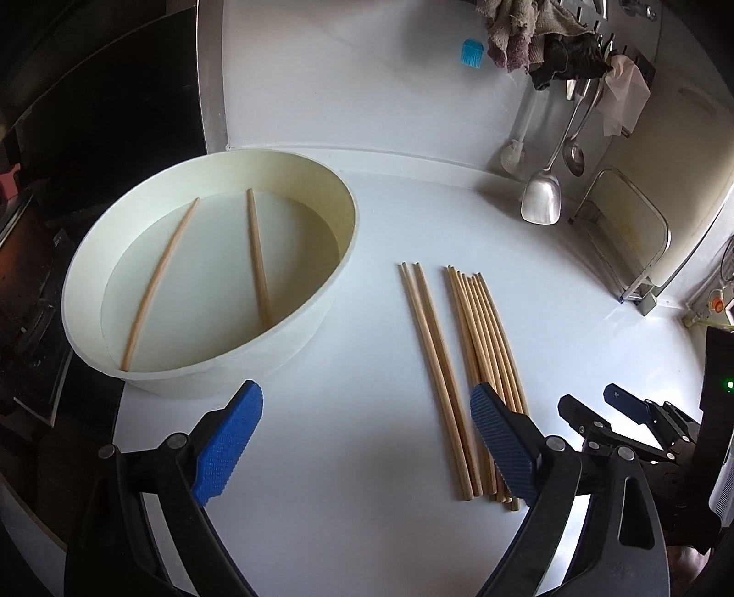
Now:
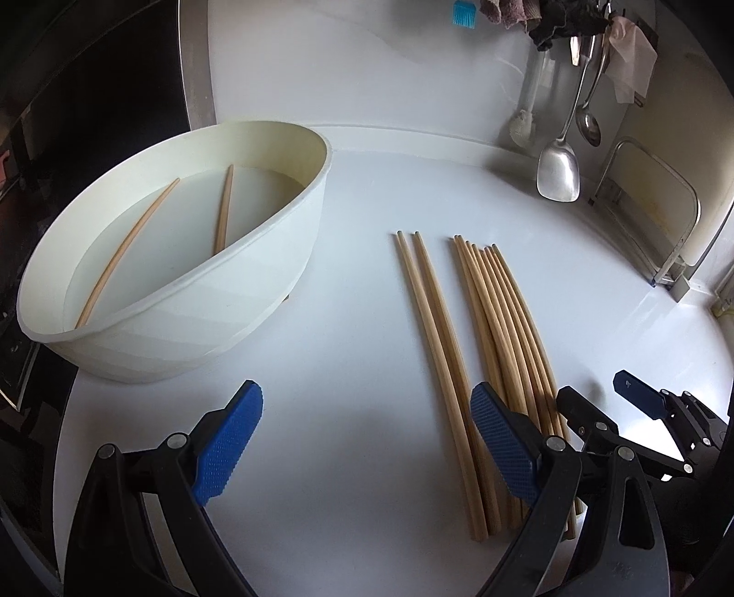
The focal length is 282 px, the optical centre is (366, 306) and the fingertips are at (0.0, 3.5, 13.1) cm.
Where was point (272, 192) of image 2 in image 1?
[294, 220]
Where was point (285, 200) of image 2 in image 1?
[312, 231]
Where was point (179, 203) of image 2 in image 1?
[206, 224]
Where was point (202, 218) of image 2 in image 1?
[234, 242]
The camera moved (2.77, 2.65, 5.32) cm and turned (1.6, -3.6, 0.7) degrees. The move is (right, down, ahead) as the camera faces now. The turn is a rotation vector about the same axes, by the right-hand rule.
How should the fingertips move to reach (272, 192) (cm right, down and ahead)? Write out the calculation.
In image 1: (294, 220)
Lens distortion: too large to triangulate
Estimated depth ≈ 23.6 cm
Right of the camera ≈ -8.8 cm
Down from the camera ≈ -10.6 cm
Offset = (right, down, depth) − fingertips = (-8.8, -10.6, 23.6) − (0.0, 3.5, 13.1) = (-8.8, -14.1, 10.5) cm
Between the fingers? no
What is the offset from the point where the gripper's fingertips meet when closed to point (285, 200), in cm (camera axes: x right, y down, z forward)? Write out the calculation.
In image 1: (312, 231)
Lens distortion: too large to triangulate
Estimated depth ≈ 22.7 cm
Right of the camera ≈ -7.1 cm
Down from the camera ≈ -9.2 cm
Offset = (right, down, depth) − fingertips = (-7.1, -9.2, 22.7) − (0.0, 3.5, 13.1) = (-7.1, -12.7, 9.6) cm
Between the fingers? no
